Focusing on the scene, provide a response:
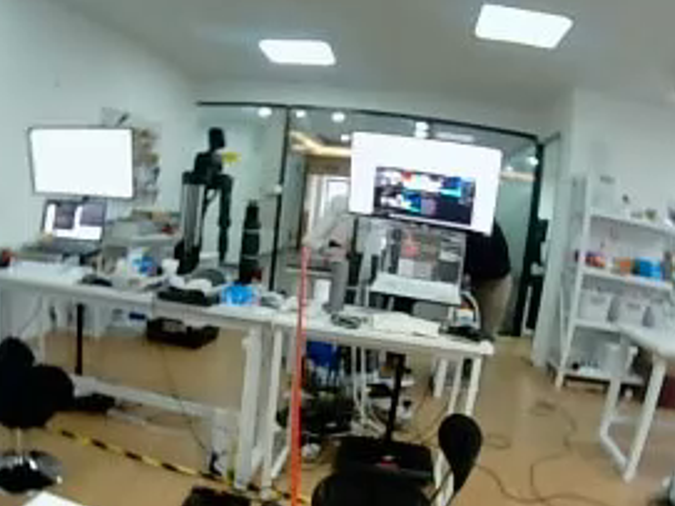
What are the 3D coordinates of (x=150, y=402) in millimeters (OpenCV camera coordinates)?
(-895, 706, 2332)

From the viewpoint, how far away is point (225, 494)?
6.142ft

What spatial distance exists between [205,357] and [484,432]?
1.997 metres

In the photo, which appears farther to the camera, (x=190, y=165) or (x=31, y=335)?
(x=190, y=165)

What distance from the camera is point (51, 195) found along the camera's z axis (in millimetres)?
2470

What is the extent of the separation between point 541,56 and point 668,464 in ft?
10.106

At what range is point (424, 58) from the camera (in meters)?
4.421

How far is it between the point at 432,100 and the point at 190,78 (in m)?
2.703

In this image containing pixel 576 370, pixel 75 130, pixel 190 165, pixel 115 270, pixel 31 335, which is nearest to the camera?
pixel 115 270

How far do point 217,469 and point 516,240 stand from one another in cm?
443.4

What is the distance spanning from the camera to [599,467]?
2.501 metres

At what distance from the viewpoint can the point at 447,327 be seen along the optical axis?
194.9 cm

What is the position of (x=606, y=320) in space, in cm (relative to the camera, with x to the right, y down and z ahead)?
(231.7, 51.0, 406.5)

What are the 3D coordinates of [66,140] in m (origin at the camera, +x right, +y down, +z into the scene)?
(-1.316, -0.589, 2.308)

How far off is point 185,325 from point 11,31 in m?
2.578

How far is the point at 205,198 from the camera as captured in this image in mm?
4023

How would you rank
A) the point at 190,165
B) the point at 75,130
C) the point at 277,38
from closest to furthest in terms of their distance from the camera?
the point at 75,130 < the point at 277,38 < the point at 190,165

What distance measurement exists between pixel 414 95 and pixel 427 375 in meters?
3.059

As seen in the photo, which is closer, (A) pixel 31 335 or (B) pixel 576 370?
(A) pixel 31 335

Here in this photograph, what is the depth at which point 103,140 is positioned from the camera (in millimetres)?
2293

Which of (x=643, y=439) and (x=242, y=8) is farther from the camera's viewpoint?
(x=242, y=8)

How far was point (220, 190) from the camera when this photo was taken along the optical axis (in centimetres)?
410.9

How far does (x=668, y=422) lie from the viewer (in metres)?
3.281
